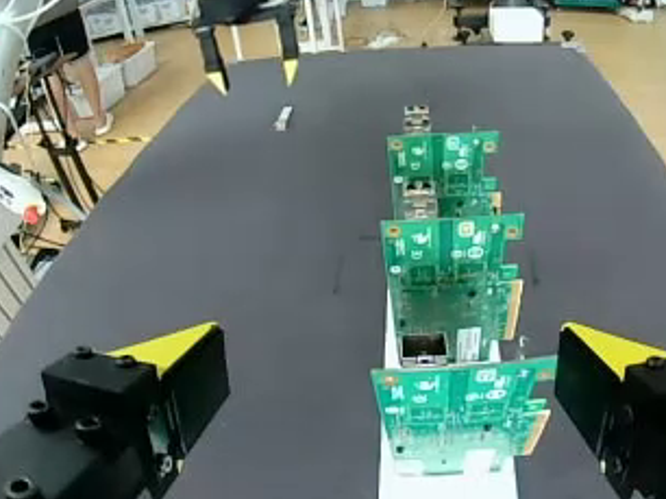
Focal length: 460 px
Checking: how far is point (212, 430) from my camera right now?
0.298 m
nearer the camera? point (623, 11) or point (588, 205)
point (588, 205)
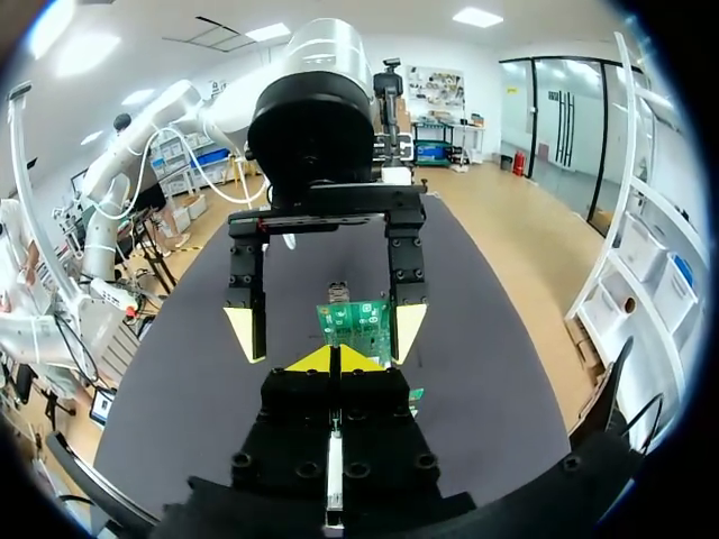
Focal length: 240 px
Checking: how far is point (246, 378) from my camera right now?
0.275 m
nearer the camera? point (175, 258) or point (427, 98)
point (175, 258)
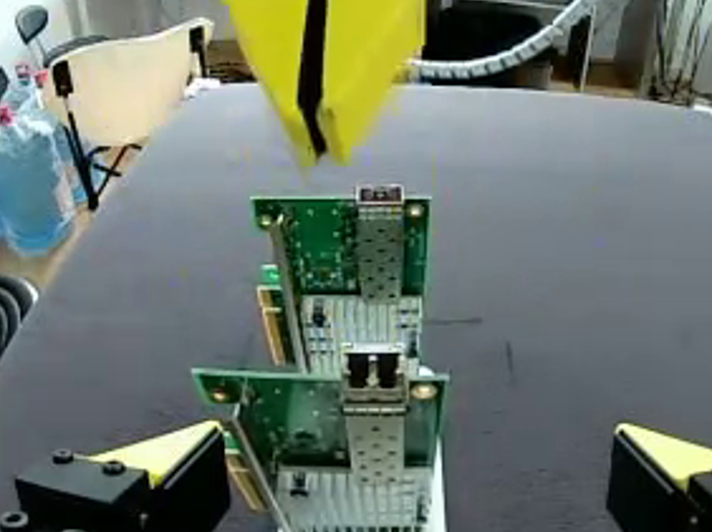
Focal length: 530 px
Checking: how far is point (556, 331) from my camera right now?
0.326 m
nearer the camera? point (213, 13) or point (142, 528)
point (142, 528)
